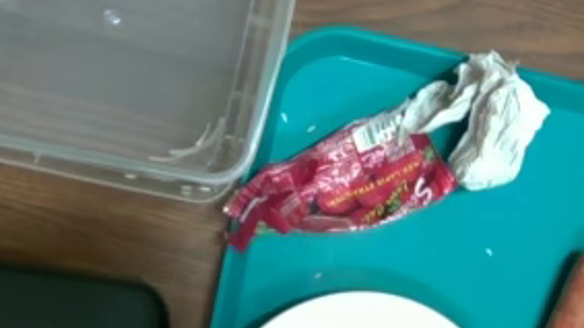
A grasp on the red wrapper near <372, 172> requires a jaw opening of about 52 mm.
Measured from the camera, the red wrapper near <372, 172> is 396 mm away.
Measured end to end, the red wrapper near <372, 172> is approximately 127 mm.
